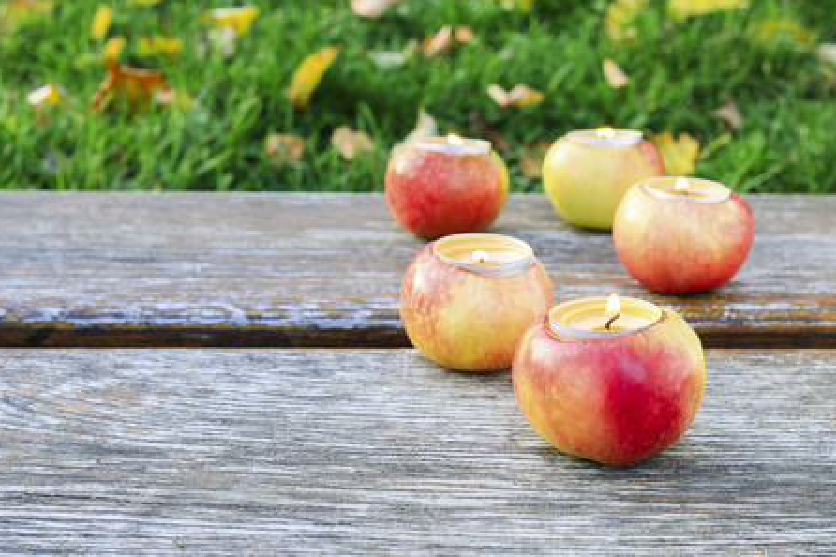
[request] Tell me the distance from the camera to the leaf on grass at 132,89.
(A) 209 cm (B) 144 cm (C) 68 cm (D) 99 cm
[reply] B
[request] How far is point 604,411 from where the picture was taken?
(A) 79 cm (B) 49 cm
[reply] A
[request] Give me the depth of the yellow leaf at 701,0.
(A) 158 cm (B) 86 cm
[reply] A
